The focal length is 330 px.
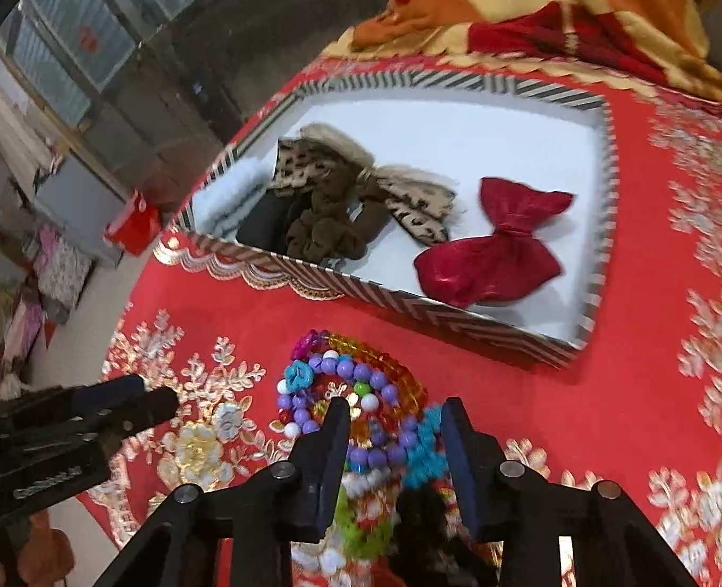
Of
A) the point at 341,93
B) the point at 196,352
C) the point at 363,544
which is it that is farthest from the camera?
the point at 341,93

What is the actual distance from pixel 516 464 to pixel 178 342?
10.54 inches

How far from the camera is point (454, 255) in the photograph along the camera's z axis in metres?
0.18

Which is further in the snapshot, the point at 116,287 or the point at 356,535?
the point at 116,287

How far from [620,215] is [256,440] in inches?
11.26

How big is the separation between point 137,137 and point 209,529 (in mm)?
1923

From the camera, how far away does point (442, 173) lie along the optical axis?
0.23 meters

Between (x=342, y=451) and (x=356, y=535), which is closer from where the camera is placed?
(x=342, y=451)

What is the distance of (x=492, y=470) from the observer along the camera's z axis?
71 millimetres

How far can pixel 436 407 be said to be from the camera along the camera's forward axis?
5.74 inches

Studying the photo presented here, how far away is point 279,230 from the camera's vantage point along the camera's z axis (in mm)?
224

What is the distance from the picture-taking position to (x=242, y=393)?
0.665 feet

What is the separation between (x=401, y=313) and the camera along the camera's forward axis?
18.8cm

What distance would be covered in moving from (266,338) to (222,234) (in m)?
0.12

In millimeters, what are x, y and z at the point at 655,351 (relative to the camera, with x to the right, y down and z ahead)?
(163, 28, 125)

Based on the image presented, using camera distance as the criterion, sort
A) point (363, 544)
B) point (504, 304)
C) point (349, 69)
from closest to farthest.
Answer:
point (363, 544)
point (504, 304)
point (349, 69)

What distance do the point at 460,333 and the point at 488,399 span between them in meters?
0.04

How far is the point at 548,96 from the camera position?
8.29 inches

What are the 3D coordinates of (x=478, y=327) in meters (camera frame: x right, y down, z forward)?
(0.054, 0.015, 0.144)

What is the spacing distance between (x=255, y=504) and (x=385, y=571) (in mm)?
117

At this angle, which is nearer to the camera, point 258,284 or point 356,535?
point 356,535

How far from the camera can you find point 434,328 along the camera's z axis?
179 mm

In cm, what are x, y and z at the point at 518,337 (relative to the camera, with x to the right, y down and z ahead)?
(6.8, 1.8, 13.0)
